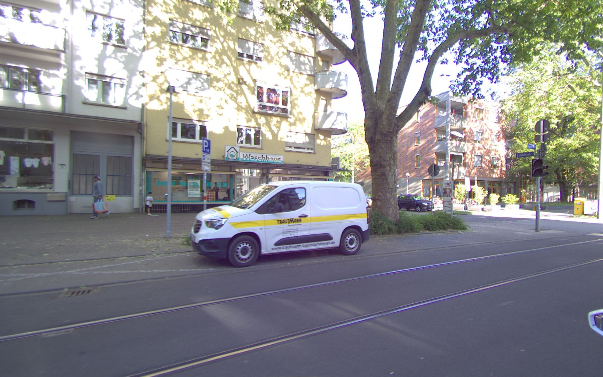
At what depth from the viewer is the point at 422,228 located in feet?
40.6

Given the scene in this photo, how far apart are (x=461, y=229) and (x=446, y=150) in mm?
28529

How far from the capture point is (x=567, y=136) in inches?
1449

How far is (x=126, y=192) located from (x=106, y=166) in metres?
1.63

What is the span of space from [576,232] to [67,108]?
78.1 ft

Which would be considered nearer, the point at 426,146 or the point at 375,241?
the point at 375,241

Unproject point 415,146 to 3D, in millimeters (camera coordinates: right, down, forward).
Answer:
(15260, -5819, 42441)

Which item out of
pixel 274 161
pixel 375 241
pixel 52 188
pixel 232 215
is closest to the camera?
pixel 232 215

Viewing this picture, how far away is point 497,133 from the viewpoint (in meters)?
43.3

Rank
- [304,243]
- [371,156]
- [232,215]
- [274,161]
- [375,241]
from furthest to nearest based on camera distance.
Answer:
[274,161], [371,156], [375,241], [304,243], [232,215]

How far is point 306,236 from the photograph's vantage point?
23.1ft

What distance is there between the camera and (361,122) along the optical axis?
11594 millimetres

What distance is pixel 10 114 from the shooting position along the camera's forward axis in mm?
14034

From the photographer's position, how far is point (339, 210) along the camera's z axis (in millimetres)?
7572

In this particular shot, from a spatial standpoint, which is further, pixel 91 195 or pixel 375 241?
pixel 91 195

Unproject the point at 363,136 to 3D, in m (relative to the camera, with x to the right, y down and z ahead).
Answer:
(2.22, -1.92, 11.49)

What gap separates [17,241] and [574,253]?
49.3ft

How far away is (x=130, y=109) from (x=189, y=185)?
5.02 metres

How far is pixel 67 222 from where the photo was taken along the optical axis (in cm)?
1250

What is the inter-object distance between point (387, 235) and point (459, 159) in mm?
35551

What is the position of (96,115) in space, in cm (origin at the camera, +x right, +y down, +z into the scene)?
(-988, -343, 1474)

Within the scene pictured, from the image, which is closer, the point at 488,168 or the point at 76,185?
the point at 76,185

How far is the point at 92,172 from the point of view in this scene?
53.3 ft
